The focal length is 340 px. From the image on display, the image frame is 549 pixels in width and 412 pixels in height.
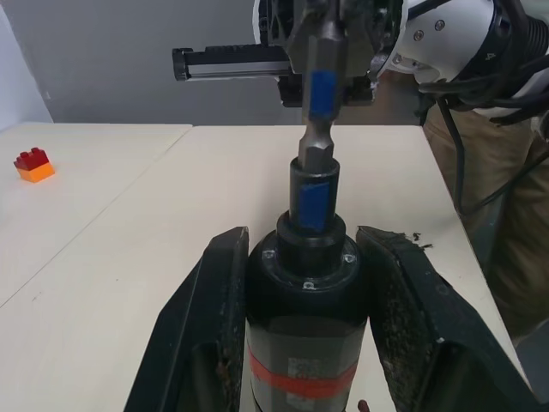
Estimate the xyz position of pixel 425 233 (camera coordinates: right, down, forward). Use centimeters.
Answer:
(14.5, 2.4, 32.2)

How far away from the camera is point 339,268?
0.261 ft

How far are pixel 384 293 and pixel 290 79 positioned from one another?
100 mm

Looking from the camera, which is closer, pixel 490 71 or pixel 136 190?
pixel 490 71

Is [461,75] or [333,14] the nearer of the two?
[333,14]

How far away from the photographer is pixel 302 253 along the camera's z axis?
75mm

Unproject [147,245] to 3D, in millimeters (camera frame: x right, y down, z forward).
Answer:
(-128, 36, 336)

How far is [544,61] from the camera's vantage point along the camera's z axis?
19.3 centimetres

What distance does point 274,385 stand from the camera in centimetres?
9.1

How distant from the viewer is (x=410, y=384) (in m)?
0.065

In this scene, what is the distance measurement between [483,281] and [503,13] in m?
0.194

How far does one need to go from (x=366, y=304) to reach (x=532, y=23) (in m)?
0.219

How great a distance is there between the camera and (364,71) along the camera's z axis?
2.82 inches

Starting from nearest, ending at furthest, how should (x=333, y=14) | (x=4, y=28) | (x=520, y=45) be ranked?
(x=333, y=14) < (x=520, y=45) < (x=4, y=28)

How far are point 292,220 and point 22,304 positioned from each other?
0.310 metres

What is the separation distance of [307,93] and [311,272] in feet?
0.128

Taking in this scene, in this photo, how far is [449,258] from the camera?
295 mm

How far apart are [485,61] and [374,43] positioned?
0.592 feet

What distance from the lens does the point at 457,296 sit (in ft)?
0.208

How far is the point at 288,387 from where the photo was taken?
0.291 ft

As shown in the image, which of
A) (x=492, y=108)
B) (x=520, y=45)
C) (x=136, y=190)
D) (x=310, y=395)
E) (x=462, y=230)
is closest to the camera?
(x=310, y=395)

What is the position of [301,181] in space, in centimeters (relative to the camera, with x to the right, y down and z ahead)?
(0.6, -0.6, 7.1)

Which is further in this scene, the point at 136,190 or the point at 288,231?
the point at 136,190
